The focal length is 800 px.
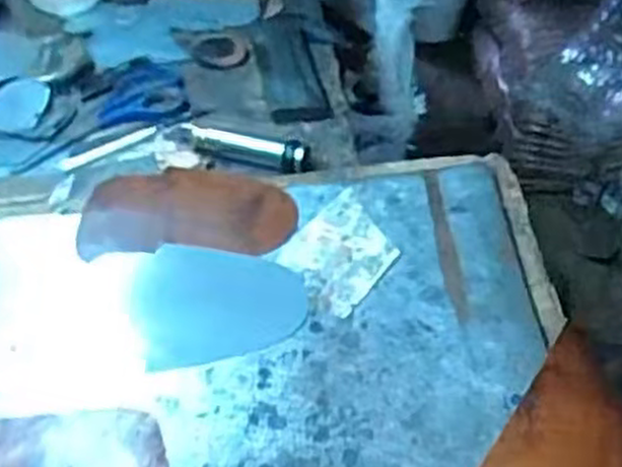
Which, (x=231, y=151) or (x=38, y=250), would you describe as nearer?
(x=38, y=250)

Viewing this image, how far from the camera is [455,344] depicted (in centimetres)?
52.6

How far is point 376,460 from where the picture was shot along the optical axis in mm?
476

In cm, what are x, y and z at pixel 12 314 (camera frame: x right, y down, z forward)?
(-21.0, 5.7, 56.2)

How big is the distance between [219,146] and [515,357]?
0.32m

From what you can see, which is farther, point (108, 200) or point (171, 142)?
point (171, 142)

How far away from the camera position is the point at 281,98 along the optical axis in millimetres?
739

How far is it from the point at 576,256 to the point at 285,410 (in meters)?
1.41

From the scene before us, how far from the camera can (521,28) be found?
2.03 m

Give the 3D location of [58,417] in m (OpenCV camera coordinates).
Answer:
(-0.158, 0.115, 0.500)

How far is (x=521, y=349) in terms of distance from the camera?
1.700 ft

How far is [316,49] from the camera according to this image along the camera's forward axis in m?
0.83

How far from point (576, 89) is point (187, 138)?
1273 mm

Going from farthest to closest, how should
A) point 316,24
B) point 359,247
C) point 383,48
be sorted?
1. point 383,48
2. point 316,24
3. point 359,247

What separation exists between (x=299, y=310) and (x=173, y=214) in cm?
14.0

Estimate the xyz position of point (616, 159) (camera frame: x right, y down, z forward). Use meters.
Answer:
(0.683, -0.164, 1.788)

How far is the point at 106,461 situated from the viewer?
0.48 m

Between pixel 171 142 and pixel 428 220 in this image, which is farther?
pixel 171 142

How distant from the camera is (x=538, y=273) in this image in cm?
56.1

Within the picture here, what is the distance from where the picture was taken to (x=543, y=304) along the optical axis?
0.55 metres

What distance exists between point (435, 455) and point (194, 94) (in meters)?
0.43

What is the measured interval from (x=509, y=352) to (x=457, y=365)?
3.6cm

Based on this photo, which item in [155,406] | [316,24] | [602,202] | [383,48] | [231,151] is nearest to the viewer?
[155,406]
